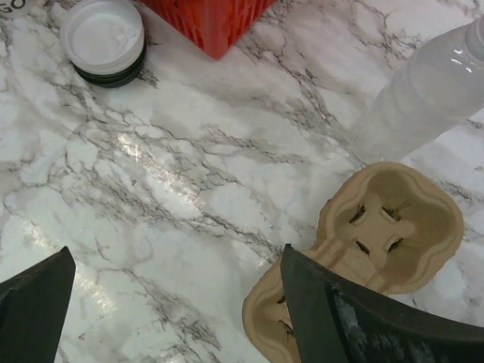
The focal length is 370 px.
Operator: If the goal is to move the gripper toward the round white lid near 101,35, is the correct sideways direction left or right?
1: right 2: left
Robot: 2
Operator: Is the red basket near 212,14 within a 20 cm straight-line reach from the fingertips of the gripper?
1: No 2: Yes
Robot: 1
Operator: Does the gripper overshoot the round white lid with its fingertips when it advances 20 cm in its pointing direction?
1: No 2: Yes
Robot: 1
